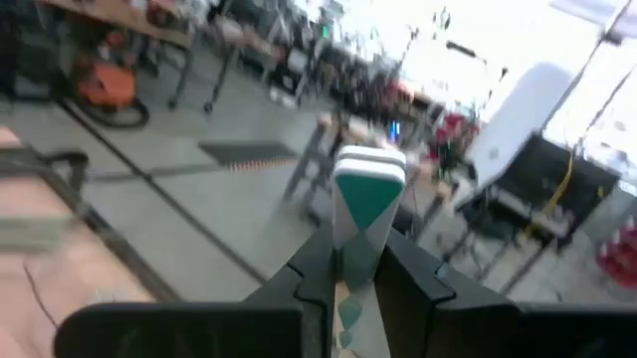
Estimate the real-world distance between the surface at (421, 95) and the green-handled utensil at (366, 199). Answer in m. A rough figure will do.
4.0
What is the distance between the surface at (342, 207) and the surface at (569, 124), measured point to point (m)? A rough figure will do.
4.5
Camera-to-surface at (421, 95) range (m)? A rough figure will do.
3.7
